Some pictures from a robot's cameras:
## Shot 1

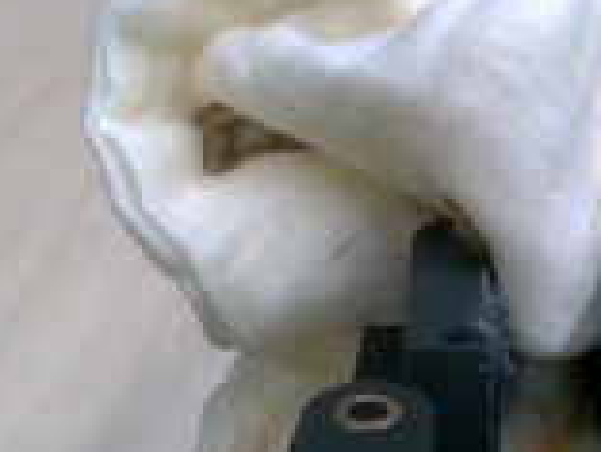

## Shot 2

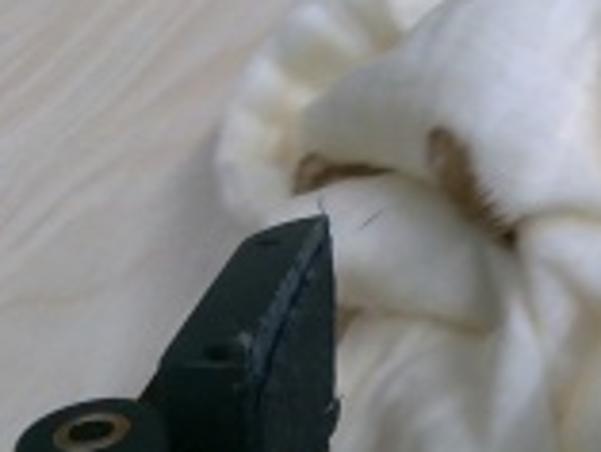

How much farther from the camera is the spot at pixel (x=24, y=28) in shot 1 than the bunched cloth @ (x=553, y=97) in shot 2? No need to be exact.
0.33 m.
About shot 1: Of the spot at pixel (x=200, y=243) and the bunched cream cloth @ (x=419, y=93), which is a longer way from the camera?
The spot at pixel (x=200, y=243).
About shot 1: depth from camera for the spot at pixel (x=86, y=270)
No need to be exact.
About 0.34 m.
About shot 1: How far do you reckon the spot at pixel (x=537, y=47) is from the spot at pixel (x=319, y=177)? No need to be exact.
About 0.04 m.
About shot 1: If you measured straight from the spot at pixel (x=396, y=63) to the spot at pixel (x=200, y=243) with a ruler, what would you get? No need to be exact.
About 0.04 m.
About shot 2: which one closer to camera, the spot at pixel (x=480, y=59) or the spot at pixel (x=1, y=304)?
The spot at pixel (x=480, y=59).
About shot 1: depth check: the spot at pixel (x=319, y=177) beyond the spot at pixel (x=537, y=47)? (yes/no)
Yes.
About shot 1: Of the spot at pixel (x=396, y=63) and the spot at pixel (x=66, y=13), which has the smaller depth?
The spot at pixel (x=396, y=63).
